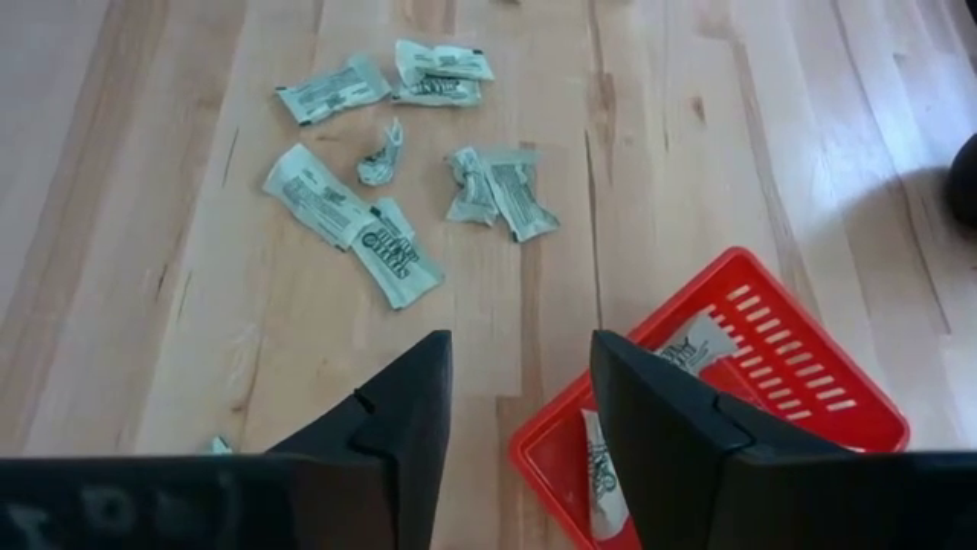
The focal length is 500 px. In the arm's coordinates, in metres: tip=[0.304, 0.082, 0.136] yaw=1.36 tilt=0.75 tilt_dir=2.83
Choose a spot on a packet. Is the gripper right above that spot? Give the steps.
Packet: at (354, 86)
Where the gripper would land: (479, 421)
Offset right in the image ≈ -0.079 m
Offset up in the image ≈ 0.194 m
Image right, in the arm's axes = (cos(yaw), sin(yaw)) = (cos(1.36), sin(1.36)) = (0.209, 0.978)
Image up, in the arm's axes = (-sin(yaw), cos(yaw)) = (-0.978, 0.209)
Move = offset right × image right + offset up × image up = -0.079 × (0.209, 0.978) + 0.194 × (-0.978, 0.209) = (-0.206, -0.037) m
Goal = tip + move = (0.304, 0.082) + (-0.206, -0.037) = (0.098, 0.045) m
Length of the move = √((-0.206)² + (-0.037)²) = 0.209 m
Lined up (within 0.02 m)? 0.209 ≥ 0.02, so no
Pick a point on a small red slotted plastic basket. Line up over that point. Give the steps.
Small red slotted plastic basket: at (788, 373)
Where the gripper would land: (479, 421)
Offset right in the image ≈ 0.155 m
Offset up in the image ≈ 0.023 m
Image right, in the arm's axes = (cos(yaw), sin(yaw)) = (cos(1.36), sin(1.36)) = (0.209, 0.978)
Image up, in the arm's axes = (-sin(yaw), cos(yaw)) = (-0.978, 0.209)
Move = offset right × image right + offset up × image up = 0.155 × (0.209, 0.978) + 0.023 × (-0.978, 0.209) = (0.010, 0.156) m
Goal = tip + move = (0.304, 0.082) + (0.010, 0.156) = (0.314, 0.238) m
Length of the move = √(0.010² + 0.156²) = 0.156 m
Lined up to begin with (within 0.02 m)? 0.156 ≥ 0.02, so no
